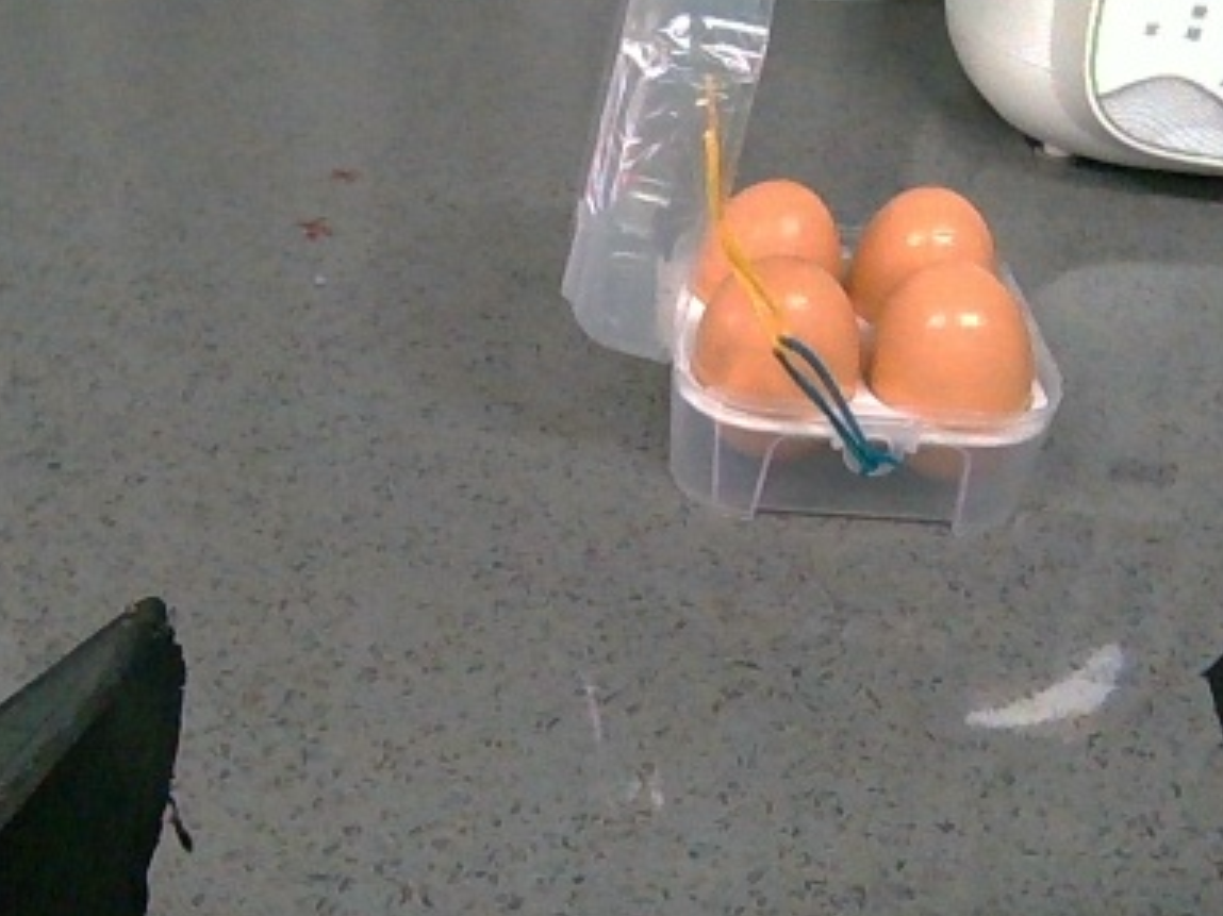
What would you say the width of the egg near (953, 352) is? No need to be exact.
Probably around 4 cm.
